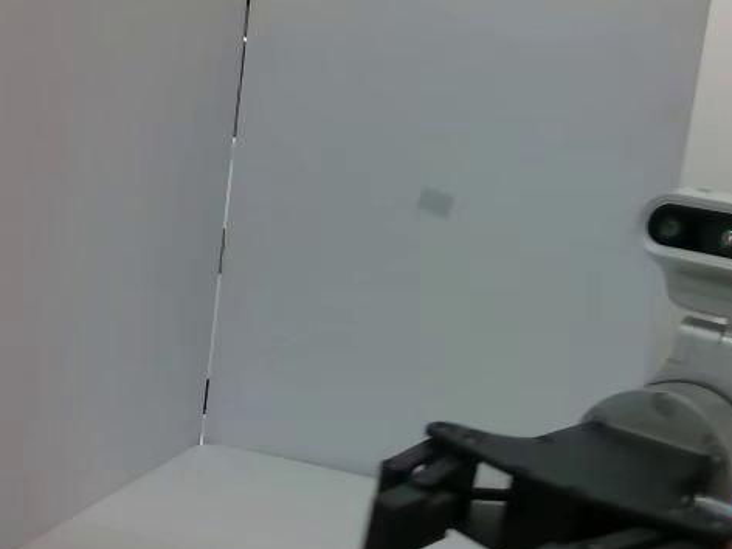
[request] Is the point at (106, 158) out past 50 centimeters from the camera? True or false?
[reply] true
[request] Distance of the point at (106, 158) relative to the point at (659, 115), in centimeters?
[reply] Best guess: 46.4 centimeters.
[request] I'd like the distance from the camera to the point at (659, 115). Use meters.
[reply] The depth is 0.829 meters.
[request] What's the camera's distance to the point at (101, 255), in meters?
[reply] 0.701 meters.
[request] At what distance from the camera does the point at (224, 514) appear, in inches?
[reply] 29.7 inches or so.
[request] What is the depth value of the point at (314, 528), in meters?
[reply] 0.751 meters from the camera.
